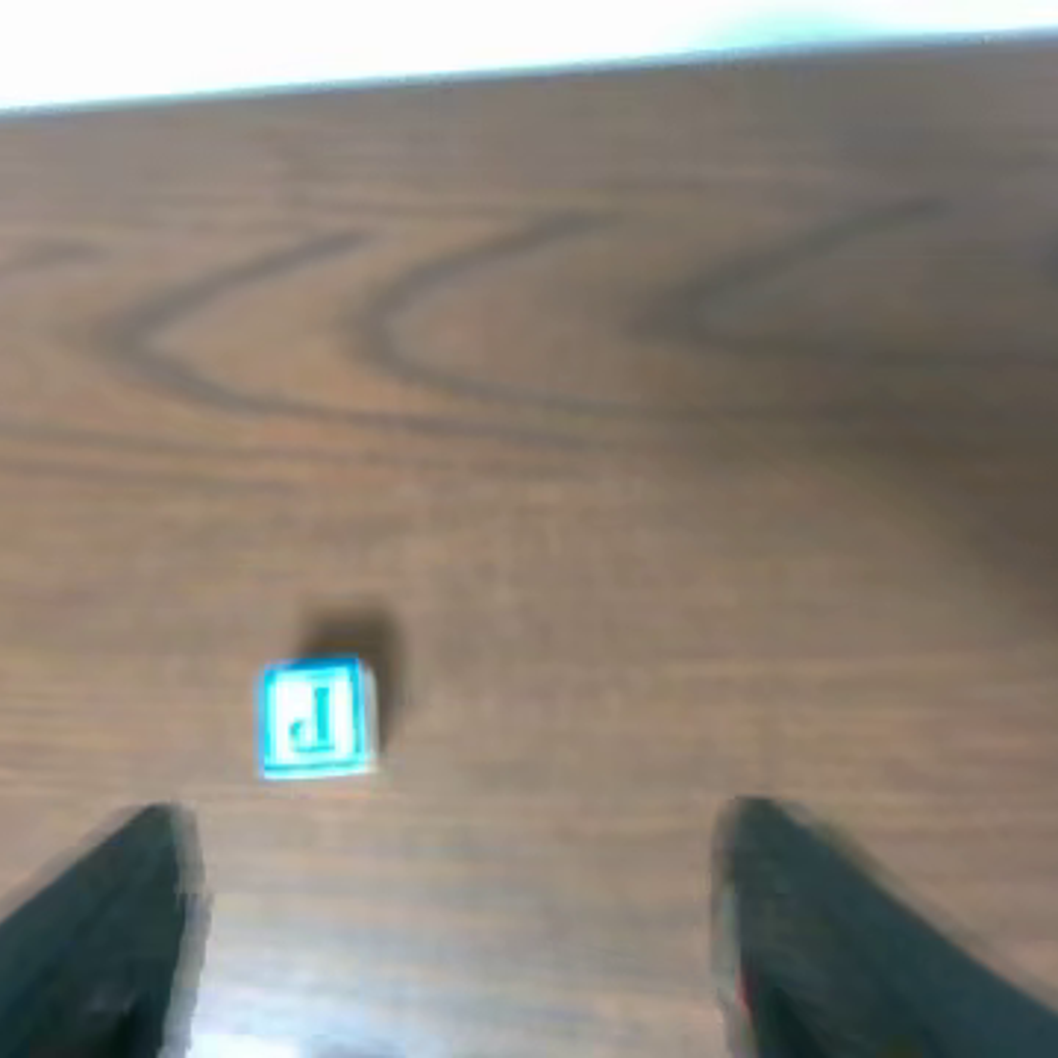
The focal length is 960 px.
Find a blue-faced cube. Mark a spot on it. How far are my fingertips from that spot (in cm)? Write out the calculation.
Where the fingertips would meet: at (441, 874), depth ≈ 9.5 cm
Blue-faced cube: at (318, 689), depth ≈ 28.1 cm
Forward = object depth - fingertip depth = 28.1 - 9.5 = 18.6 cm
Right of the fingertips ≈ -3.6 cm
Down from the fingertips ≈ 1.4 cm
Total distance = sqrt(forward^2 + right^2 + down^2) = sqrt(18.6^2 + (-3.6)^2 + 1.4^2) = 19.0 cm
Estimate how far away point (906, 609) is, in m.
0.300
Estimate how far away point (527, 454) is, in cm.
32.5
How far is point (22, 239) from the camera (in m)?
0.367
